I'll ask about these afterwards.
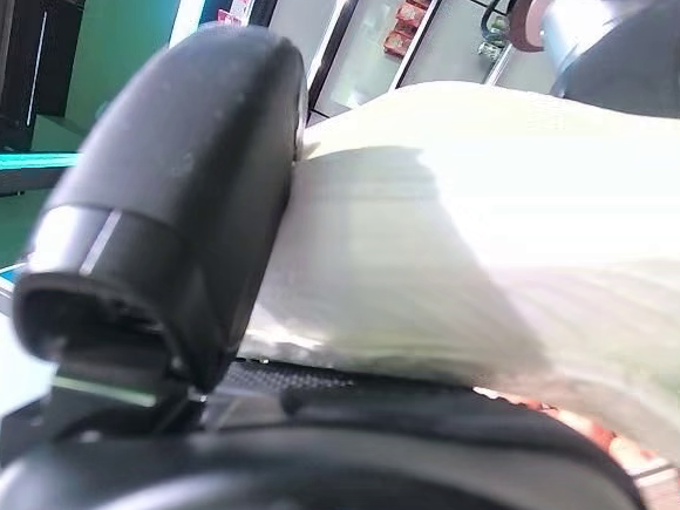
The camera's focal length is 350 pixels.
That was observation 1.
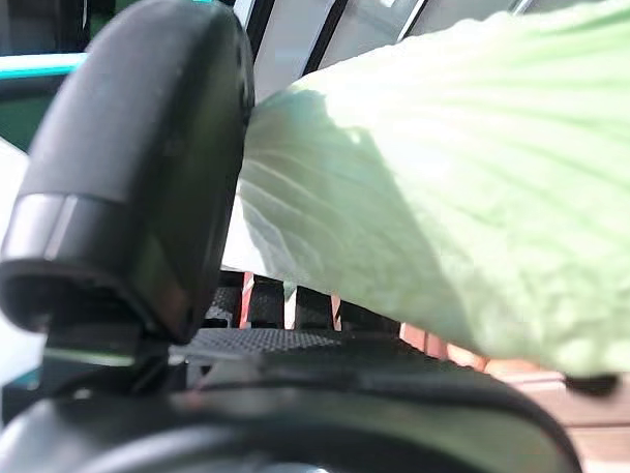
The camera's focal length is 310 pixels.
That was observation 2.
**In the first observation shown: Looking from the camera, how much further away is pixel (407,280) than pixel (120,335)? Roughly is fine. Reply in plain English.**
Pixel (407,280) sits 3cm further back.

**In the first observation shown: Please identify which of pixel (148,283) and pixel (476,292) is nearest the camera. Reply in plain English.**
Pixel (148,283), I think.

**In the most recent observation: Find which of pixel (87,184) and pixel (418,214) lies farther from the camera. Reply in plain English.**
It would be pixel (418,214).

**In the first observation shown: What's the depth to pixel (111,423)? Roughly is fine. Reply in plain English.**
It's 5cm away.

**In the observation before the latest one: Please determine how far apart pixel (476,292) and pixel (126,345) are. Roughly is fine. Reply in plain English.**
Straight line: 7cm.

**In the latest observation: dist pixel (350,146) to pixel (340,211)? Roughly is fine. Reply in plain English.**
roughly 2cm

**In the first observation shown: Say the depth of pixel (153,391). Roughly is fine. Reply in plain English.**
Around 5cm.

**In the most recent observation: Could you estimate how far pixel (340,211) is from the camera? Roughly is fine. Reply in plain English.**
10cm.

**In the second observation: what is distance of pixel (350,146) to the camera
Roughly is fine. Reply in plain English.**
The depth is 10cm.

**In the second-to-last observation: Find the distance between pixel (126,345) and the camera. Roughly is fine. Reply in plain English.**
Around 5cm.

